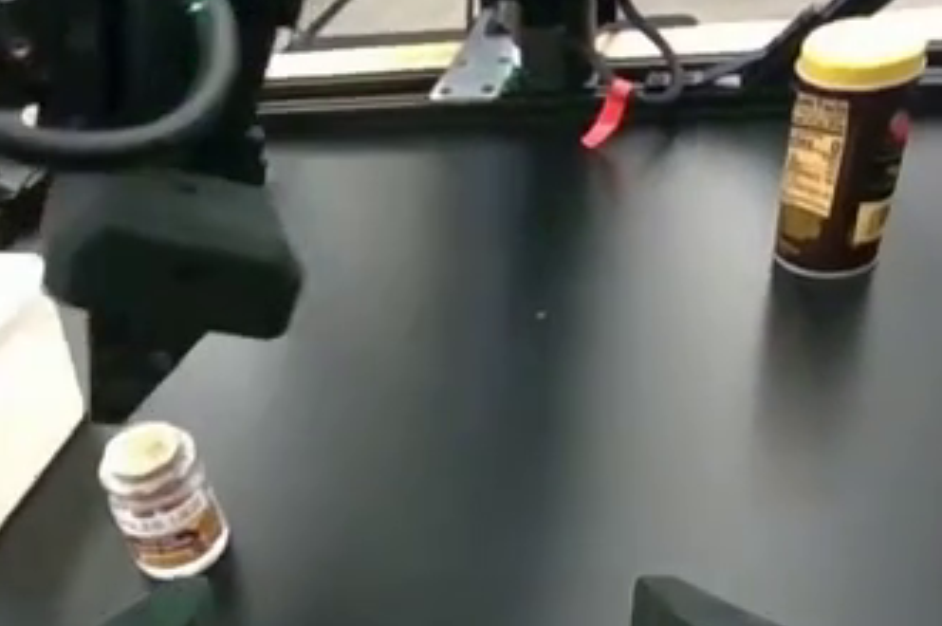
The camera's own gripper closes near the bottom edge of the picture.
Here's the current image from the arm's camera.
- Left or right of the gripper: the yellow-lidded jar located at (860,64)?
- That's right.
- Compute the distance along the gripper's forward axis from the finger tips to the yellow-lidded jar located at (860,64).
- Roughly 32.5 cm.
